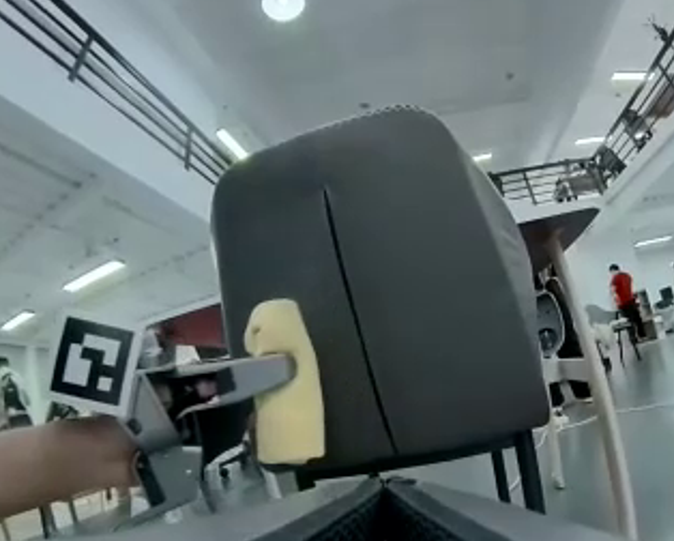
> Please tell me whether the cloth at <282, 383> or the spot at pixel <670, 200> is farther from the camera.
The spot at pixel <670, 200>.
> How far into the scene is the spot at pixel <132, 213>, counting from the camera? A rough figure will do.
Roughly 360 centimeters.
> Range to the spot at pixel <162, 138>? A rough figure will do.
Roughly 357 centimeters.
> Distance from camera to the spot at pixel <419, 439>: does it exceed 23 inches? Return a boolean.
False
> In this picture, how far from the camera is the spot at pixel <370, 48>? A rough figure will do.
Roughly 573 centimeters.
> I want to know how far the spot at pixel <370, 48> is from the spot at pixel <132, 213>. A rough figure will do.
Roughly 508 centimeters.
